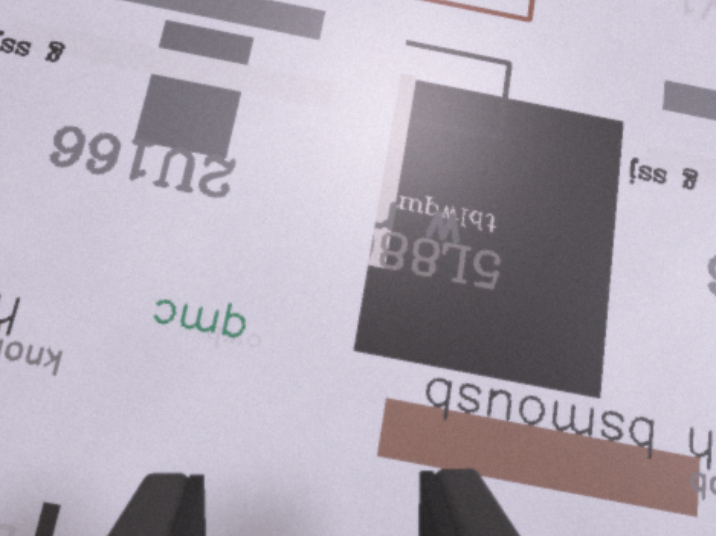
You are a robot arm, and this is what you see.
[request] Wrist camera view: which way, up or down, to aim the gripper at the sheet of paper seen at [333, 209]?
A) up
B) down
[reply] A) up
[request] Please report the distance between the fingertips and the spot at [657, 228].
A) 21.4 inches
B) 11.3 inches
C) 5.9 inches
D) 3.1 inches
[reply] D) 3.1 inches
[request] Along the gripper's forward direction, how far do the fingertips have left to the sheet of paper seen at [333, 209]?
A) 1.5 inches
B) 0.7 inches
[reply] A) 1.5 inches
